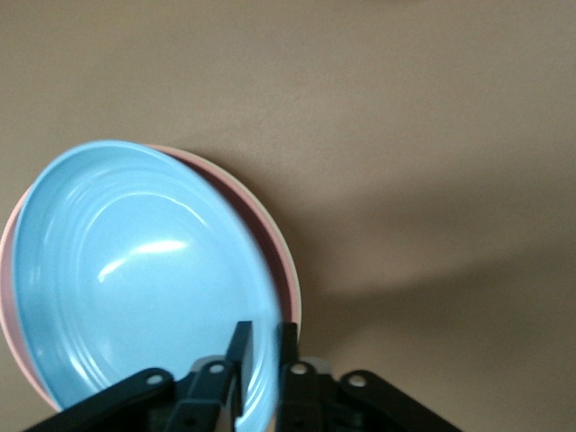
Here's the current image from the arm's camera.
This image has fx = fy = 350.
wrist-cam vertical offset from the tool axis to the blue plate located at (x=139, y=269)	1 inch up.
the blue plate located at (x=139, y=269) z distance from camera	8 inches.
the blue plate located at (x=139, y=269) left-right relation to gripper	Left.
